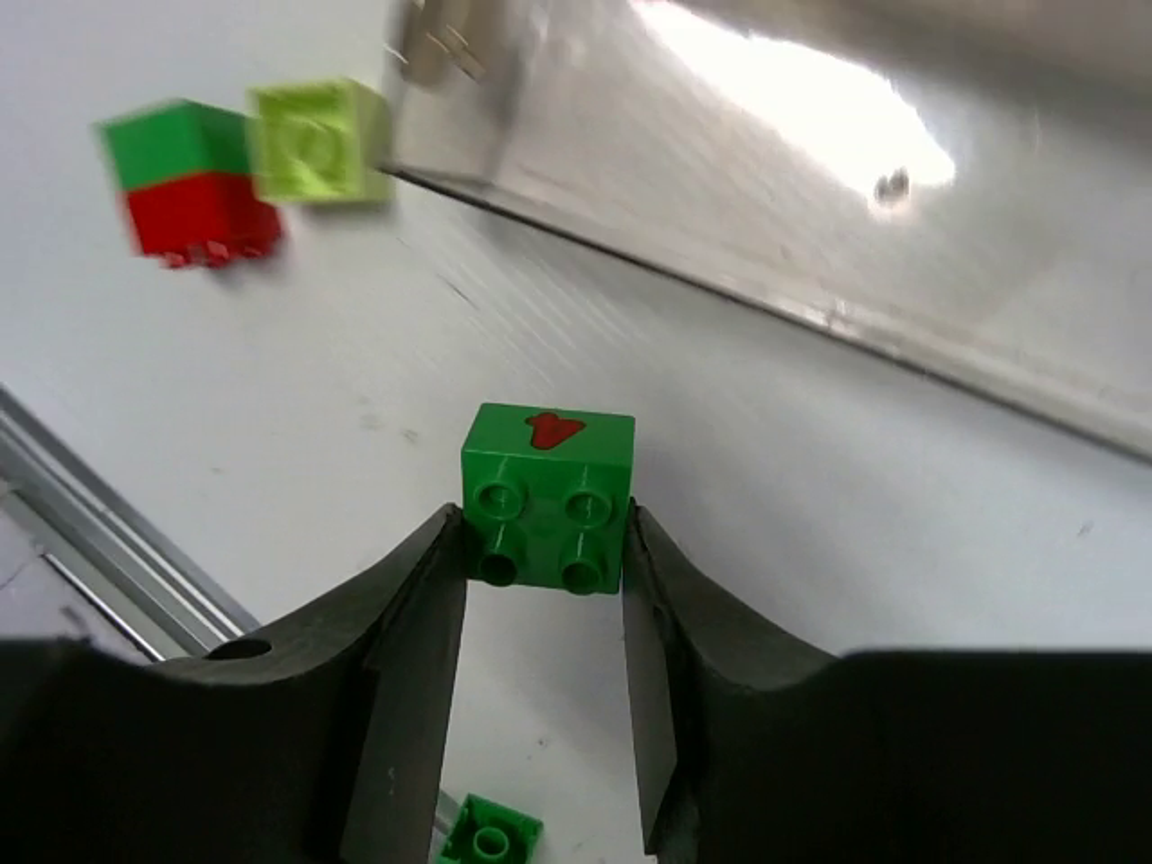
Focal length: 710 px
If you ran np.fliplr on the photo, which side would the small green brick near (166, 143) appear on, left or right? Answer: right
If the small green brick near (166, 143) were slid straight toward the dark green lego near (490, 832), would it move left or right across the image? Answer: right
